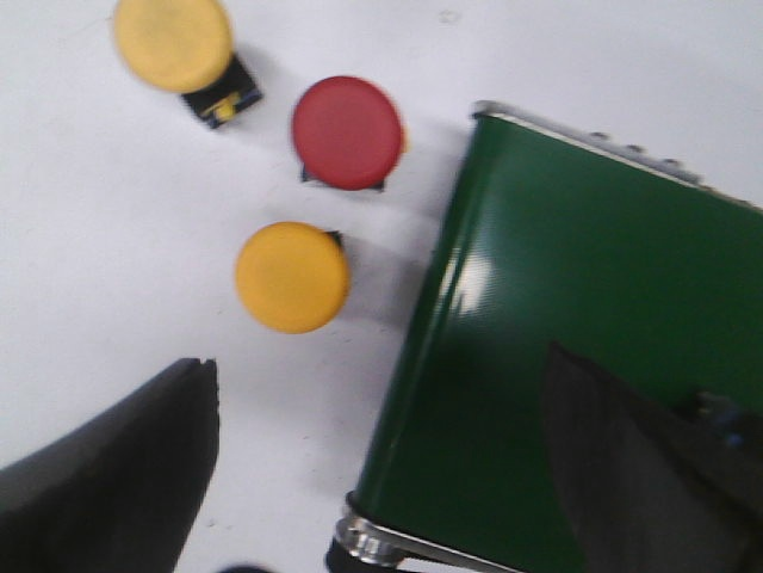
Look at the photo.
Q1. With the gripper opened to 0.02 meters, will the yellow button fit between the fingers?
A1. No.

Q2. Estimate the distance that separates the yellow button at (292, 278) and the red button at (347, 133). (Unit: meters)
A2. 0.052 meters.

